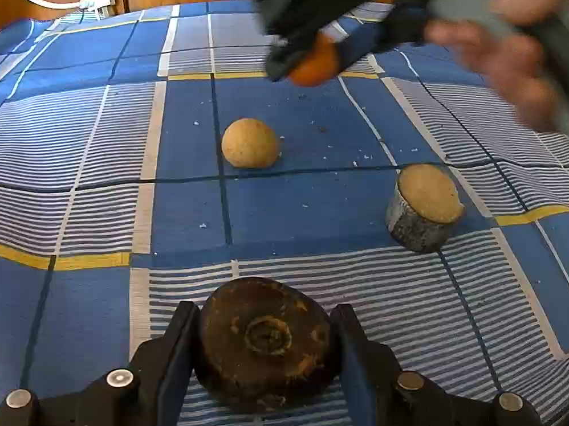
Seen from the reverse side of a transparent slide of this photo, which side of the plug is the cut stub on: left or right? Left
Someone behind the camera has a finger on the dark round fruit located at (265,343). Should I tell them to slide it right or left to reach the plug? Left
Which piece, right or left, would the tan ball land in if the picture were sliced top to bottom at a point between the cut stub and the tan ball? Left
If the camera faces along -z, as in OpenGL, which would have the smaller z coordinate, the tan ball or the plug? The plug
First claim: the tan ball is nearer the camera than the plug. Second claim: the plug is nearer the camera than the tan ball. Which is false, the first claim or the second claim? The second claim
